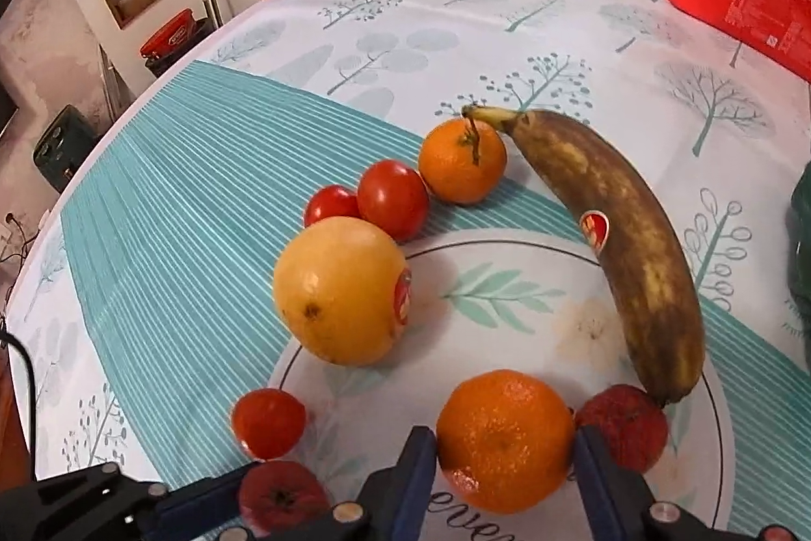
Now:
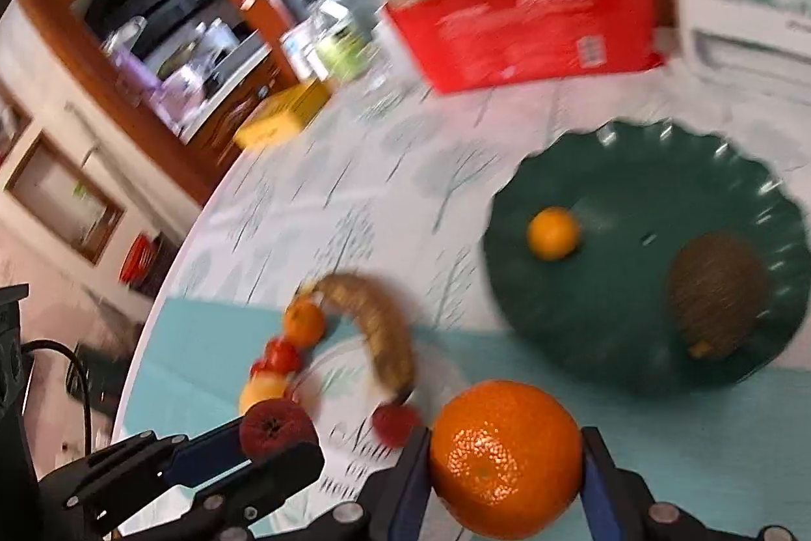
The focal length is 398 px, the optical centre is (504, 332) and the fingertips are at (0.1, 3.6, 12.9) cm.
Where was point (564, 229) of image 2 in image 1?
out of view
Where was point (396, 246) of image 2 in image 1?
[640, 136]
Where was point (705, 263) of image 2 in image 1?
out of view
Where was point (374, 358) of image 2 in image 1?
[643, 302]
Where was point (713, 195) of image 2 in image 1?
out of view
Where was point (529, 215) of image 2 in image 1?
out of view
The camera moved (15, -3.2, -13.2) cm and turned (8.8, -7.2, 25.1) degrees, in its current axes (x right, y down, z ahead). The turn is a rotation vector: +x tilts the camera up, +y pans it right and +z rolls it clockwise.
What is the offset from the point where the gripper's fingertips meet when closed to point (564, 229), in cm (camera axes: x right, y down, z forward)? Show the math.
In image 1: out of view, so can't triangulate
Depth ≈ 26.5 cm
Right of the camera ≈ 4.1 cm
Down from the camera ≈ -7.1 cm
Offset = (right, down, depth) - fingertips = (4.1, -7.1, 26.5) - (0.1, 3.6, 12.9) = (4.0, -10.7, 13.6) cm
Between the fingers? no
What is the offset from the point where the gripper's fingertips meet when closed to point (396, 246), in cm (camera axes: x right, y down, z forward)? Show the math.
In image 1: (640, 136)
Lens distortion: large, but it mostly cancels out here
Without the rotation = (640, 136) rotated by (-8.8, 7.2, -25.1) degrees = (603, 153)
Shift in x = 603 - 396 = 207 px
Pixels from centre = 603 - 504 = 99 px
Depth = (focal length × move right - pixels from centre × move ahead) / shift = (398 × 15 - 99 × (-13.2)) / 207 = (5970 - (-1306.8)) / 207 = 7276.8 / 207 = 35.2 cm
Right of the camera ≈ -10.0 cm
Down from the camera ≈ -7.9 cm
Offset = (right, down, depth) - fingertips = (-10.0, -7.9, 35.2) - (0.1, 3.6, 12.9) = (-10.1, -11.5, 22.3) cm
Between the fingers? no
